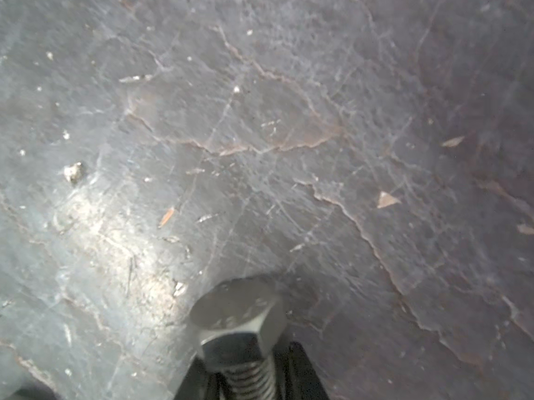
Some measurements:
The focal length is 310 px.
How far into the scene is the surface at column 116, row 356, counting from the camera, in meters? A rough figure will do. The depth is 0.10 meters.
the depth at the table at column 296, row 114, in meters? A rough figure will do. It's about 0.09 meters away.
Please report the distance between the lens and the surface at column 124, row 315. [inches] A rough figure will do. Its depth is about 4 inches.
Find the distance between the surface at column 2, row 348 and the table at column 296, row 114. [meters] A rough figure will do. I'd say 0.12 meters.
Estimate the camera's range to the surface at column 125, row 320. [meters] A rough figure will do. Roughly 0.10 meters from the viewpoint.
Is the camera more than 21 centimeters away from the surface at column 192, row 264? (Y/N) N
